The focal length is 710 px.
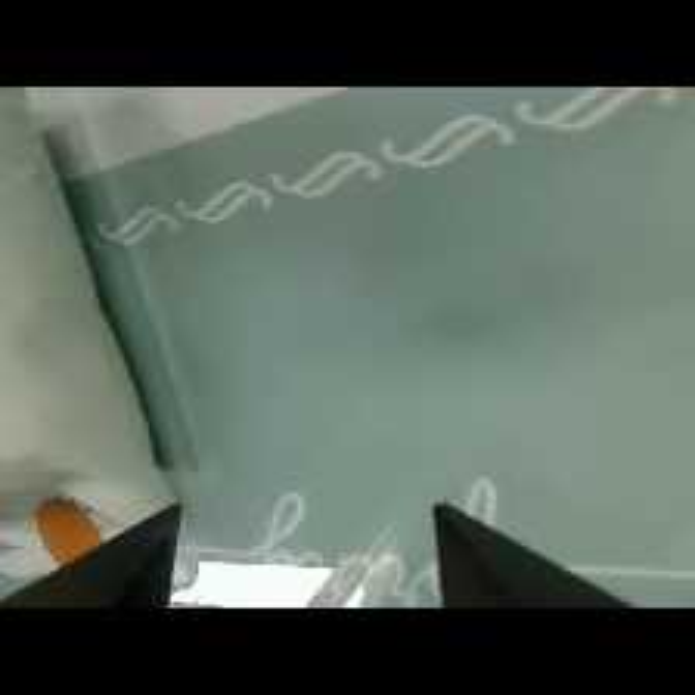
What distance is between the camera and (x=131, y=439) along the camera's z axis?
264 mm

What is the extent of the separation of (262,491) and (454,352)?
0.281 ft

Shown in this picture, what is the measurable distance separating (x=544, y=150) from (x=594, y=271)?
0.101 feet

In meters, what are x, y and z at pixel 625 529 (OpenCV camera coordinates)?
(0.083, 0.036, 0.183)

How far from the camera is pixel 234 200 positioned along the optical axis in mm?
210

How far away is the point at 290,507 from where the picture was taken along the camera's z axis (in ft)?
0.78

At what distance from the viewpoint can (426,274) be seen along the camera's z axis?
0.19 meters

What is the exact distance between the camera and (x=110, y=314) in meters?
0.25

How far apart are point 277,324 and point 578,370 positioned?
87 millimetres

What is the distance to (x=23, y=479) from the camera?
0.29 m

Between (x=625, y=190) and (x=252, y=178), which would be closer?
(x=625, y=190)

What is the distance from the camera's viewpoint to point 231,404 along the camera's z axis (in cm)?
23.5

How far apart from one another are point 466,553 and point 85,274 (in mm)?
159

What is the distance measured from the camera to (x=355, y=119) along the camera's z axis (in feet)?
0.61

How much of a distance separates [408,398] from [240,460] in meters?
0.07

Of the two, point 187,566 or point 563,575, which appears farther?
point 187,566

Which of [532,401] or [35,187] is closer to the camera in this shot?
[532,401]

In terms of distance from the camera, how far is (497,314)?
183 millimetres

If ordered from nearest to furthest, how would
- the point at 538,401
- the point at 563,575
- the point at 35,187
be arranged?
the point at 563,575, the point at 538,401, the point at 35,187

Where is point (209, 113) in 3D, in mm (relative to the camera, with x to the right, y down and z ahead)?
(-27, -79, 205)

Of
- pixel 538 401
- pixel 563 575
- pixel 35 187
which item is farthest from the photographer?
pixel 35 187

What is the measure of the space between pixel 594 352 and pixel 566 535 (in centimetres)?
5.1

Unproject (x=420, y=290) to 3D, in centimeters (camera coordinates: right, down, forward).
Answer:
(3.2, -2.6, 19.1)
